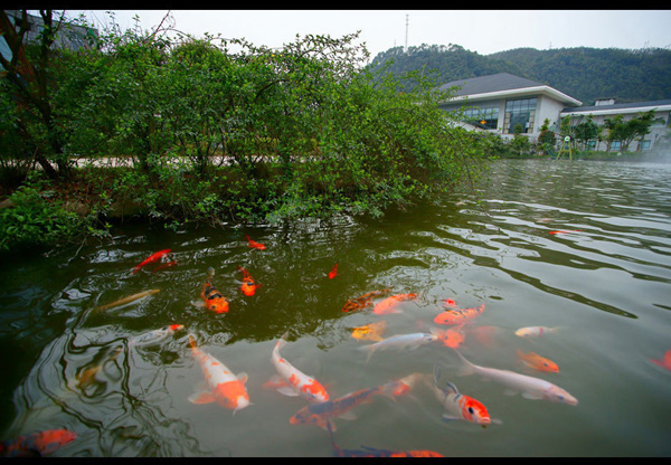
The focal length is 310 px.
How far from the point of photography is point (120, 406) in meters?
2.28

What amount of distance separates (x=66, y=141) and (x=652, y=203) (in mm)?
13497

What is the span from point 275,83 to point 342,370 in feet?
17.0

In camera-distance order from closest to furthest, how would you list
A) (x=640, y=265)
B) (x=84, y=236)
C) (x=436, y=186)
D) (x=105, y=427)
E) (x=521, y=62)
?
(x=105, y=427) → (x=640, y=265) → (x=84, y=236) → (x=436, y=186) → (x=521, y=62)

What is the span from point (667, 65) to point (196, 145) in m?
81.5

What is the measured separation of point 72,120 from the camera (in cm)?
544

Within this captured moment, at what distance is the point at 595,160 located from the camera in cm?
2731

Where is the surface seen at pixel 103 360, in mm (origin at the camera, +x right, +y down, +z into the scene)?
(-2028, 1119, 2727)

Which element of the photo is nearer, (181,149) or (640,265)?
(640,265)

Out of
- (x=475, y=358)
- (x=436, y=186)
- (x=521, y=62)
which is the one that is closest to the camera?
(x=475, y=358)

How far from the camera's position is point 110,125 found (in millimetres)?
5645

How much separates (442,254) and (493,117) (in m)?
44.0

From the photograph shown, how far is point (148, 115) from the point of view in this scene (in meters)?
5.36

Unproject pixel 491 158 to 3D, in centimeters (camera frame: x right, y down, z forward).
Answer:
(407, -194, 814)

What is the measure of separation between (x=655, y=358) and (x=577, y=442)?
1383 mm

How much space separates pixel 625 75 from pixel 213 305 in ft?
270

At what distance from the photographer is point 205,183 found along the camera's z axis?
18.2ft

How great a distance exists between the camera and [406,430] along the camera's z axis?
2104 mm

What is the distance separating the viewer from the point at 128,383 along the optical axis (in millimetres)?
2490

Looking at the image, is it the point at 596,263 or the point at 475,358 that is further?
the point at 596,263

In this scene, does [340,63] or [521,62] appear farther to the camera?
[521,62]

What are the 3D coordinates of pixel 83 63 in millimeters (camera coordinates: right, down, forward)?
(-4385, -2946, 5426)

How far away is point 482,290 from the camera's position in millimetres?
3863
